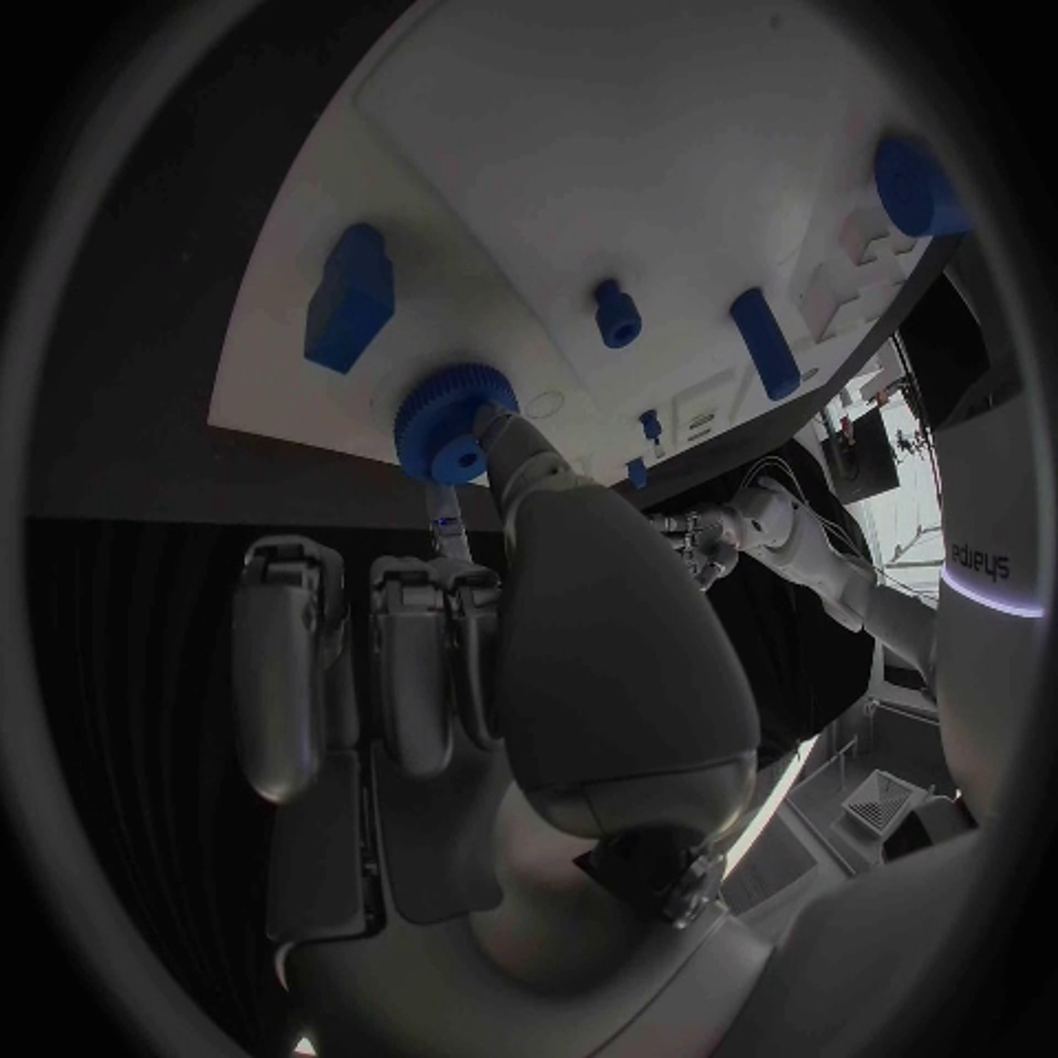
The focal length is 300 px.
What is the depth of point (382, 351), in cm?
9.3
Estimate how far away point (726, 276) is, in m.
0.079
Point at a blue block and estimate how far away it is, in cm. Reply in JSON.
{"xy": [351, 294], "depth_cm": 4.7}
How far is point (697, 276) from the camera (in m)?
0.079
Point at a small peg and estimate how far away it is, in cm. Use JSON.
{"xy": [618, 316], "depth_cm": 7.6}
